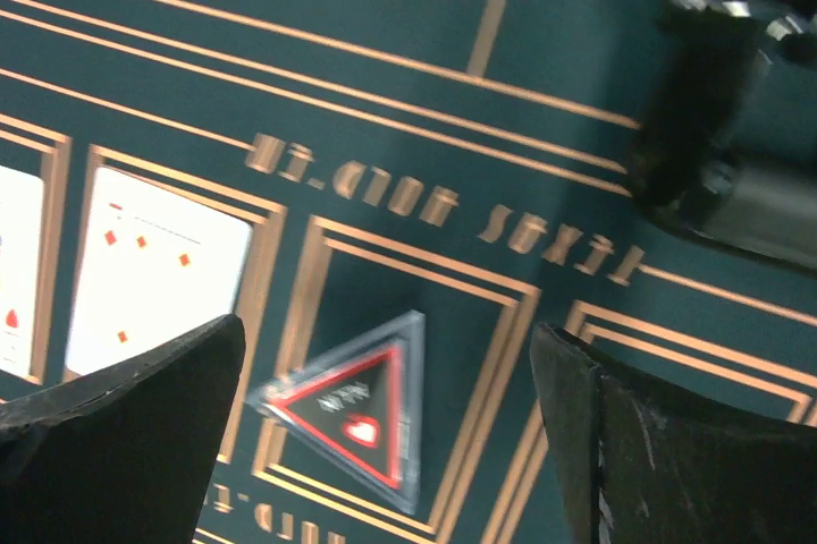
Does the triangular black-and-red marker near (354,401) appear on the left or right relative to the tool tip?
left
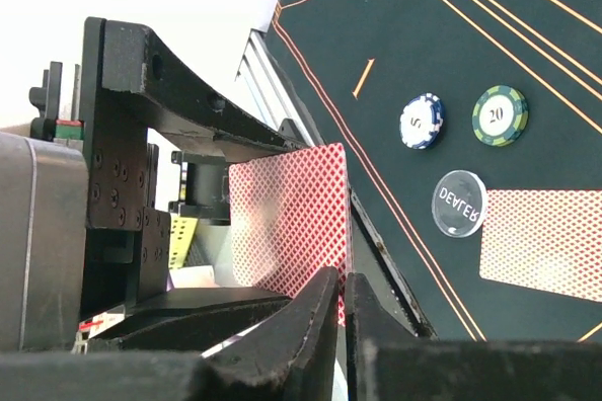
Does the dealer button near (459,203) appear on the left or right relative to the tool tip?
right
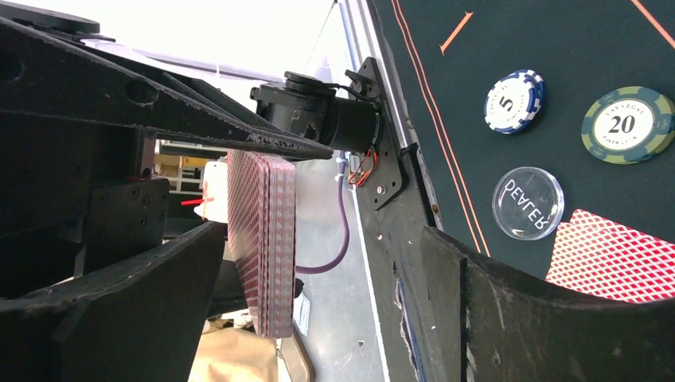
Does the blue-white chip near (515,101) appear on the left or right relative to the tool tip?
right
